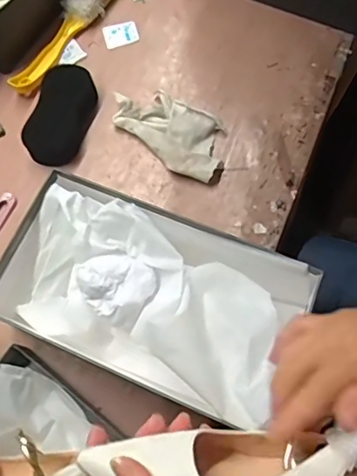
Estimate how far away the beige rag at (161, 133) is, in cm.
65.0
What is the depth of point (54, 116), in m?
0.636
